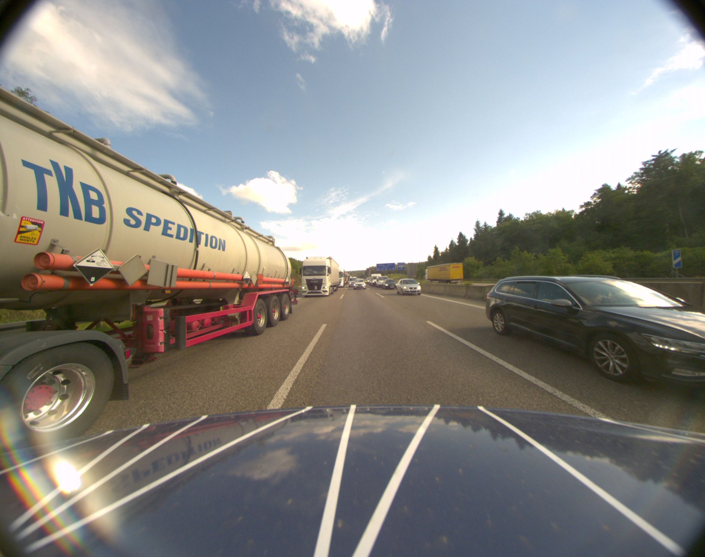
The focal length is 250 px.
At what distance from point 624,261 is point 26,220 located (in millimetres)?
52728

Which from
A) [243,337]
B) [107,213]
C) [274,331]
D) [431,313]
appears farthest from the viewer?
[431,313]

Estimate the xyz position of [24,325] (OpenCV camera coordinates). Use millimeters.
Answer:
(-3953, 529, 2970)

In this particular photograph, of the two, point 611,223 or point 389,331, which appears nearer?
point 389,331

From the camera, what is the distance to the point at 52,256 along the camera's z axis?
2.54 meters

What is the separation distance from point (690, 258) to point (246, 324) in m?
44.2

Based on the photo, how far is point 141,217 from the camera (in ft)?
11.9

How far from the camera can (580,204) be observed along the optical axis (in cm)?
7108

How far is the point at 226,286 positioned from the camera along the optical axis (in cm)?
550

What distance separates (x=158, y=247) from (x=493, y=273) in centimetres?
6024

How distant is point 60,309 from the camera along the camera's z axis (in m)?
2.95

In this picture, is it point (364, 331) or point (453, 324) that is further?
point (453, 324)

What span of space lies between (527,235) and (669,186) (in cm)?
2954

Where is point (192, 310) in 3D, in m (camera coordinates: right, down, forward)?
(-4.38, 0.80, 6.74)

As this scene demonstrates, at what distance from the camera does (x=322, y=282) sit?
22780 mm

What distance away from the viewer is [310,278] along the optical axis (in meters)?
22.8

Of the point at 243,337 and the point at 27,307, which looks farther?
the point at 243,337

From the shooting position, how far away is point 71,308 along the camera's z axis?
9.01ft

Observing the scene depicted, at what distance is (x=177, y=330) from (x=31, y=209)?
82.2 inches

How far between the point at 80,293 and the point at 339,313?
9953 mm

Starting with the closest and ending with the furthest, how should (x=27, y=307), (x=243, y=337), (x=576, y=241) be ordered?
1. (x=27, y=307)
2. (x=243, y=337)
3. (x=576, y=241)

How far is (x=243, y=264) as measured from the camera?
262 inches

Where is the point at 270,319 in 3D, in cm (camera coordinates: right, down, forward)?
(-270, 125, 800)
